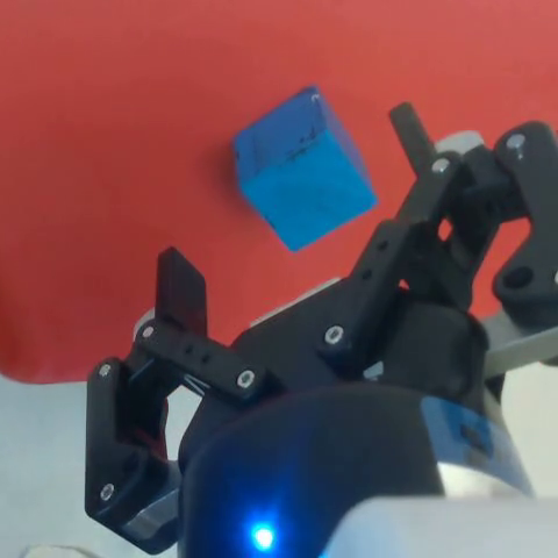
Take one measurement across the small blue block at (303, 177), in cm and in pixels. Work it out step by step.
Physical span ~ 6.5 cm
Edge pixels: (264, 117), (336, 227)
Apparent span = sqrt((336 - 264)**2 + (227 - 117)**2) = 131 px
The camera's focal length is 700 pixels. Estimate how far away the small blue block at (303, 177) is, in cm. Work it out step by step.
Depth = focal length * physical span / apparent span = 700 * 6.5 / 131 = 34.7 cm
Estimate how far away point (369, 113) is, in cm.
35.3
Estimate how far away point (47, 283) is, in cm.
42.5
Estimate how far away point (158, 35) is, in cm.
32.9
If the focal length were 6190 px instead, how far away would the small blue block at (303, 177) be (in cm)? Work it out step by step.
Depth = focal length * physical span / apparent span = 6190 * 6.5 / 131 = 307.1 cm
